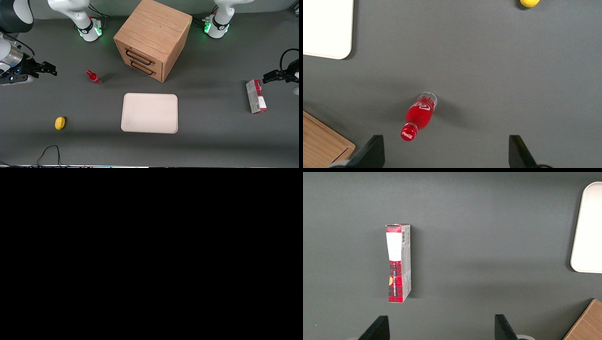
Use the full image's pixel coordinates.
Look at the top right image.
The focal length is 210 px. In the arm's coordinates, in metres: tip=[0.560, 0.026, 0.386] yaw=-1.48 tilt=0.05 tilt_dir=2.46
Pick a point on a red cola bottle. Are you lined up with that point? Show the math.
Red cola bottle: pixel (419, 116)
Spot straight below the gripper: (459, 62)
Gap right in the image ≈ -0.080 m
Gap up in the image ≈ -0.092 m
Image right, in the arm's axes = (cos(yaw), sin(yaw)) = (cos(-1.48), sin(-1.48)) = (0.091, -0.996)
Image up, in the arm's axes = (-sin(yaw), cos(yaw)) = (0.996, 0.091)
Move = gap right × image right + gap up × image up = -0.080 × (0.091, -0.996) + (-0.092) × (0.996, 0.091) = (-0.099, 0.071) m
New position = tip + move = (0.560, 0.026) + (-0.099, 0.071) = (0.461, 0.097) m
Distance to move = √((-0.099)² + 0.071²) = 0.122 m
Lined up (within 0.02 m)? 0.122 ≥ 0.02, so no
